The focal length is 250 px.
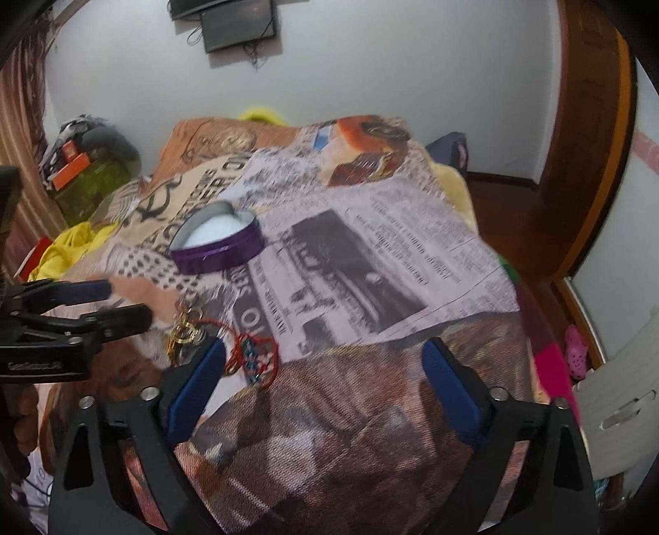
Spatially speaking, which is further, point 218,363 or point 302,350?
point 302,350

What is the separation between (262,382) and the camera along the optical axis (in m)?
0.148

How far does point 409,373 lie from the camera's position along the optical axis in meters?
0.142

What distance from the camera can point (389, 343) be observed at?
157 mm

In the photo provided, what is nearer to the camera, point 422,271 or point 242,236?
point 422,271

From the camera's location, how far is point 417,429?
0.119 metres

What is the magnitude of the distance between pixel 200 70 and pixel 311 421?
1.634 m

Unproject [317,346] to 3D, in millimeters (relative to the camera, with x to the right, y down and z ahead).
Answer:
(-2, 49, 163)

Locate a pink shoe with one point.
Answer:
[577, 350]

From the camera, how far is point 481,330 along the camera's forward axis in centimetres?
16.0

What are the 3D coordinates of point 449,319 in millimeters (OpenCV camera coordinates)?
(94, 35, 169)

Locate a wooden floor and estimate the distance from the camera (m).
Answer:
(507, 206), 1.317 m

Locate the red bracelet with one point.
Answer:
(253, 356)

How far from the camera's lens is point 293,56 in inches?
38.66

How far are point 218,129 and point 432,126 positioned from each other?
1.267m

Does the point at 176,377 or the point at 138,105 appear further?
the point at 138,105

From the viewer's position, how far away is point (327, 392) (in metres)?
0.140

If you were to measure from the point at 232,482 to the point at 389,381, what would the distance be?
0.362 ft

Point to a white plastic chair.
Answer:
(618, 416)

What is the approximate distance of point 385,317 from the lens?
0.567ft

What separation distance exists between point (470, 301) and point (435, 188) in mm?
275
